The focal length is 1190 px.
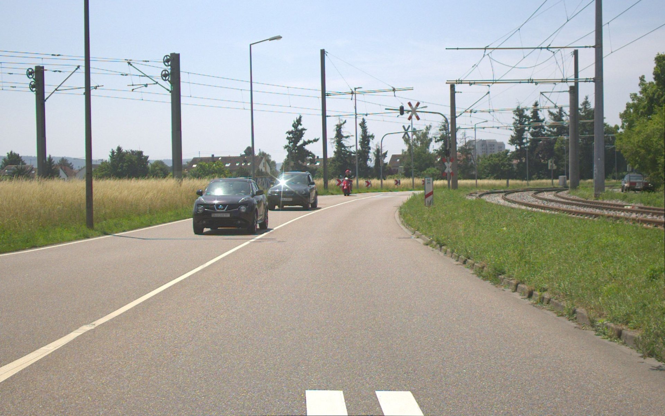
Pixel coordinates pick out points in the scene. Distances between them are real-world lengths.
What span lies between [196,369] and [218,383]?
0.74 m

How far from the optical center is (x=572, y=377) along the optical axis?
9.72m

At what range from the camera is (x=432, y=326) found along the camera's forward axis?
1300 cm

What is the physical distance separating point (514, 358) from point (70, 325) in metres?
4.97

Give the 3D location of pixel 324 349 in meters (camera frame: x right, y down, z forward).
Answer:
(-0.05, 1.36, 11.21)

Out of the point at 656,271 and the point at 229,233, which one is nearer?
the point at 656,271

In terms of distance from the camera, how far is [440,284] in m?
18.2

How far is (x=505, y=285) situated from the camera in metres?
17.8

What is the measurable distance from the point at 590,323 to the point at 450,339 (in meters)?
2.06

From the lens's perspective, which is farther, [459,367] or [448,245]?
[448,245]

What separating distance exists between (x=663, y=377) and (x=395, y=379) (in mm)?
2291

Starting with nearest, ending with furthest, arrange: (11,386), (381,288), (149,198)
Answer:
1. (11,386)
2. (381,288)
3. (149,198)

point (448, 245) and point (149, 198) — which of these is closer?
point (448, 245)

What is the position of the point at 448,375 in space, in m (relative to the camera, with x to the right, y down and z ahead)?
(0.97, 1.41, 9.78)

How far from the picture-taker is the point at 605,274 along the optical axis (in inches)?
595

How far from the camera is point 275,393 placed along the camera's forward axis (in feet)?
28.8

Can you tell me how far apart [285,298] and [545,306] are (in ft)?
11.3

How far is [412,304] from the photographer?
15324 millimetres

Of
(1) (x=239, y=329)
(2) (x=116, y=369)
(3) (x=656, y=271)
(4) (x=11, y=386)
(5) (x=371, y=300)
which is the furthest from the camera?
(5) (x=371, y=300)

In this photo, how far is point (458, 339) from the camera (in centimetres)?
1198

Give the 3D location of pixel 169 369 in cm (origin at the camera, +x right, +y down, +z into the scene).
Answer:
(-133, 136, 982)

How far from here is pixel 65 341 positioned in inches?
459

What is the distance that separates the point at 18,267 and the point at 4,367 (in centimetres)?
1160
